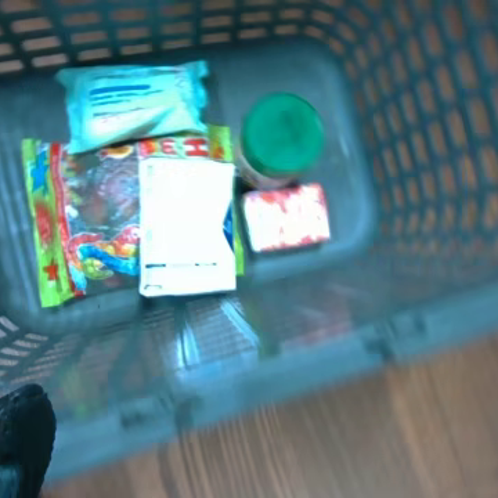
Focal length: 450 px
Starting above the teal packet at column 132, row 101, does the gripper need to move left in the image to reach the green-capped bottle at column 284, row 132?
no
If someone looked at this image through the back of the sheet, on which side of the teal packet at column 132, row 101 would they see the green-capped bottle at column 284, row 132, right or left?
left
